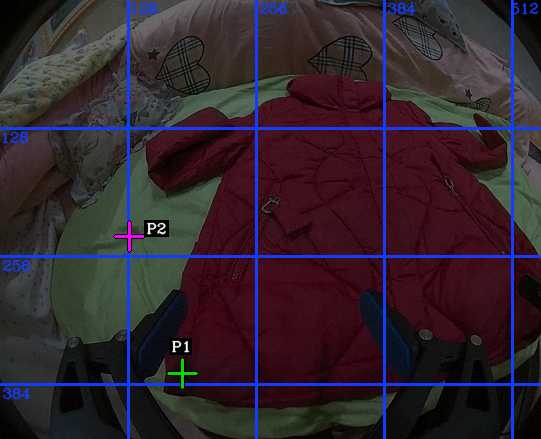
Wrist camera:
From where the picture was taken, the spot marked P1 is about 129 millimetres away.
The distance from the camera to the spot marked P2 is 319 millimetres.
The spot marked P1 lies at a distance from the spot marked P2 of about 287 millimetres.
